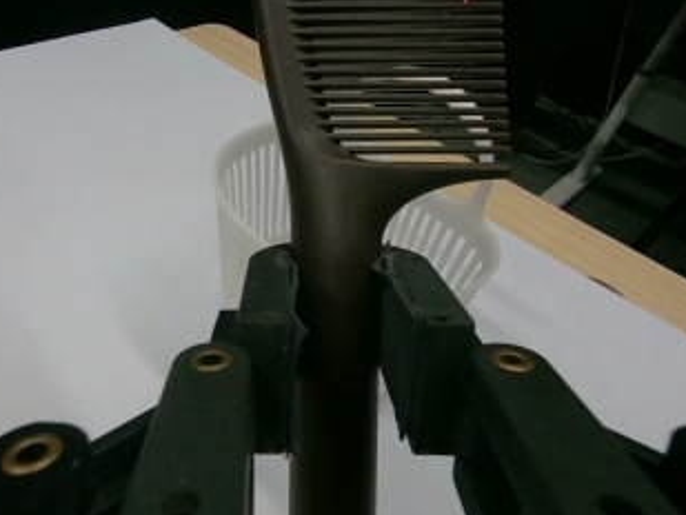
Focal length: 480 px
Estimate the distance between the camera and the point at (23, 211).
305 mm
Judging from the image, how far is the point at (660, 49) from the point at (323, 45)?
1531 mm
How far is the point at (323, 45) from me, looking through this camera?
95 mm
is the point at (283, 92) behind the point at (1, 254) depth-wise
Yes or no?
no
